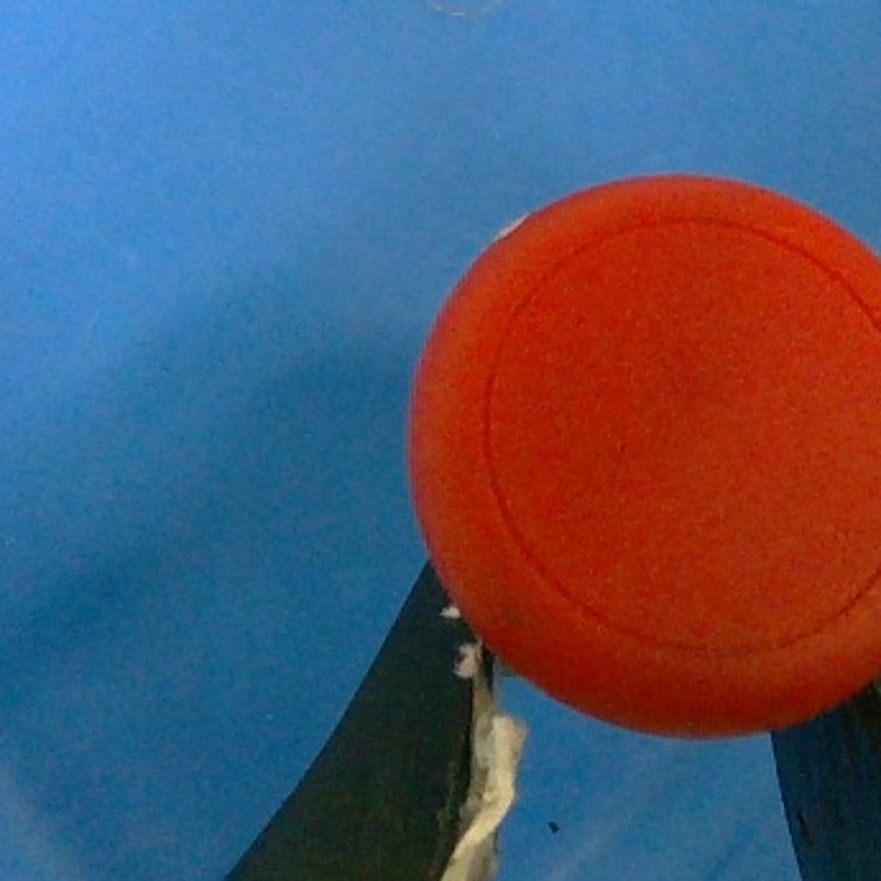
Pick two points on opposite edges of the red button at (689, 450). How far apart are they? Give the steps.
True size ≈ 3.9 cm
Edge pixels: (689, 177), (689, 734)
Size in the image = 734 - 177 = 557 px
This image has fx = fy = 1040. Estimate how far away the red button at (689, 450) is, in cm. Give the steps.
Distance from the camera = focal length · true size / size in the image = 1040 · 3.9 / 557 = 7.3 cm
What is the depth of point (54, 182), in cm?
13.8
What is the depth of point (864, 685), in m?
0.065
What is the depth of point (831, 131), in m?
0.161
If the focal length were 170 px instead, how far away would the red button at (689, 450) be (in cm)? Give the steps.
Distance from the camera = focal length · true size / size in the image = 170 · 3.9 / 557 = 1.2 cm
